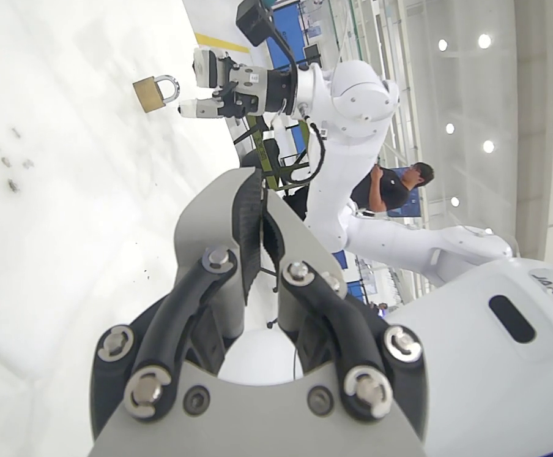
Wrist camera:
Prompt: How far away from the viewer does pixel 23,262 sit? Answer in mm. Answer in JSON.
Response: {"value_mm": 213}

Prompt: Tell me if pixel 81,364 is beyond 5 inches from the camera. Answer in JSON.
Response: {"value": true}

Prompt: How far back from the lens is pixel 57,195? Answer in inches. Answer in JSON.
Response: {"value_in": 9.8}

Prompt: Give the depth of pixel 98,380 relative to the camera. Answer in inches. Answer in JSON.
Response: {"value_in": 2.7}

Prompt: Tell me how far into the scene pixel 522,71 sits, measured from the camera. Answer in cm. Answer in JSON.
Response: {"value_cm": 334.4}

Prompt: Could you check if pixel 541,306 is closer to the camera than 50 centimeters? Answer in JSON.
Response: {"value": true}

